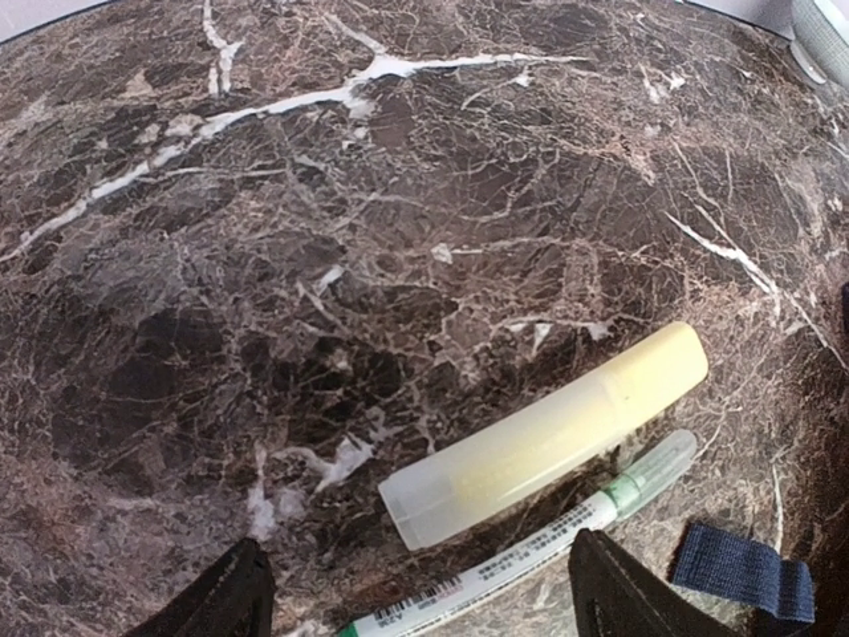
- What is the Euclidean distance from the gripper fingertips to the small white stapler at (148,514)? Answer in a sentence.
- I can't see the small white stapler here.
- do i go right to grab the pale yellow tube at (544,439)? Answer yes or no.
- Yes
